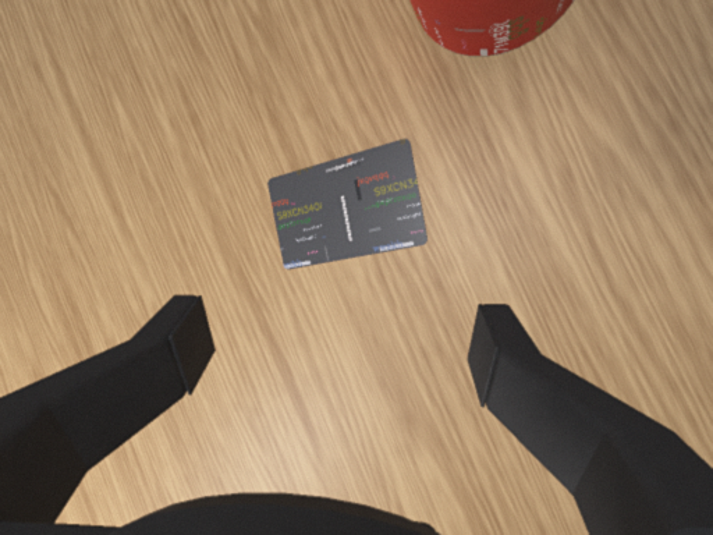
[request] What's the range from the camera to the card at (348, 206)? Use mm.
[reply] 198 millimeters
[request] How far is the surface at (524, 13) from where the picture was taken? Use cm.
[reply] 13.3 centimeters
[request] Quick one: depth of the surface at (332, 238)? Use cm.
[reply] 20.4 centimeters
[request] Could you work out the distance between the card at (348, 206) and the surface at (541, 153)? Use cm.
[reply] 9.4 centimeters
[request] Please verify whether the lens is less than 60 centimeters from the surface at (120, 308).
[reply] yes
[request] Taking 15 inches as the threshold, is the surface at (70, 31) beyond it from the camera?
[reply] no
